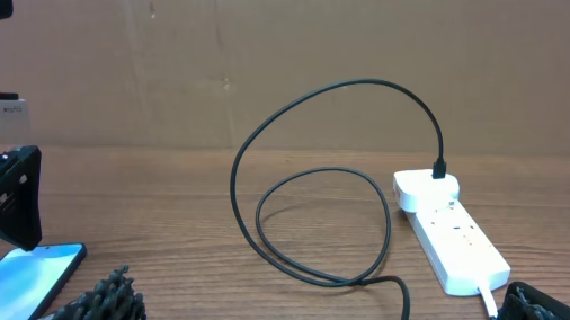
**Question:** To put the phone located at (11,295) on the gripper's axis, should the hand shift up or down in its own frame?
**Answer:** Down.

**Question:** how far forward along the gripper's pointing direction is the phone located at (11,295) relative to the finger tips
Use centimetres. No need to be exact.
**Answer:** 17 centimetres.

